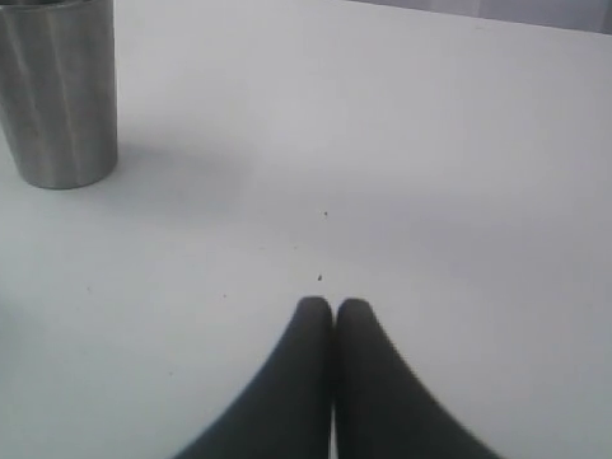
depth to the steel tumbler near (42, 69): 0.338 meters
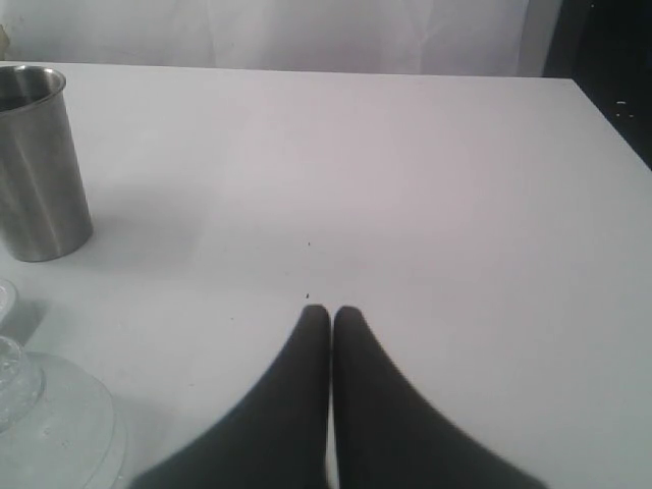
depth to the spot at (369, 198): 0.454 meters
